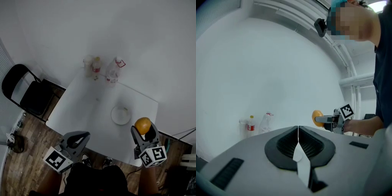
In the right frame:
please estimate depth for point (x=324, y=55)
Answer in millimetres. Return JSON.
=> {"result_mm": 1179}
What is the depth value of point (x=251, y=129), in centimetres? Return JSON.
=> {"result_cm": 39.9}
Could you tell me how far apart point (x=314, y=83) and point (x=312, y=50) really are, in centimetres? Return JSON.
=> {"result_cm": 79.2}
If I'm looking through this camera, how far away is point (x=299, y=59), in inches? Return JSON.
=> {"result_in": 31.0}
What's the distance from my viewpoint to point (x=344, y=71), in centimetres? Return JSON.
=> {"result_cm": 163.1}
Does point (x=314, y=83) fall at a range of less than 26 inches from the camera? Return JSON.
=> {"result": false}
